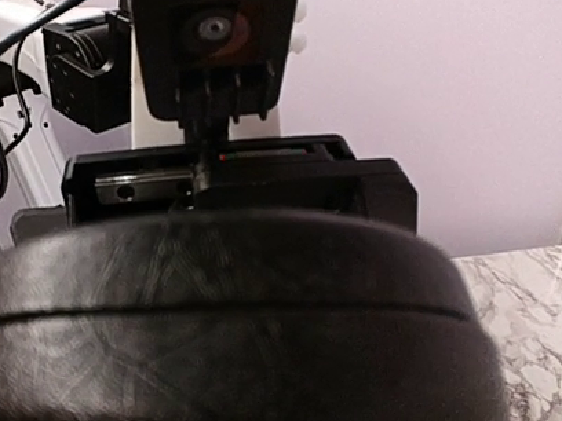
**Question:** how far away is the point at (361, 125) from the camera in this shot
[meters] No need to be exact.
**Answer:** 0.67

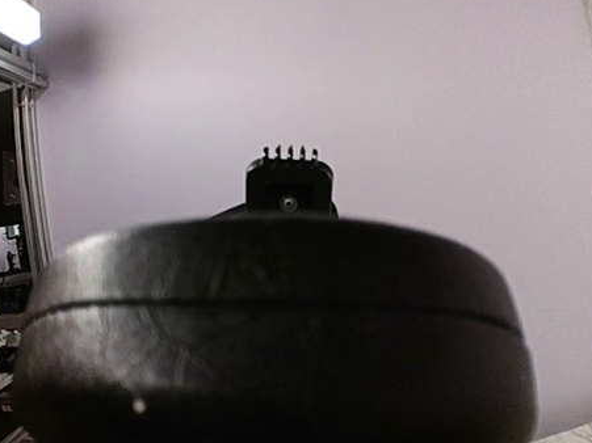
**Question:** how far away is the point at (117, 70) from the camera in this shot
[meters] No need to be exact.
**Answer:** 0.67

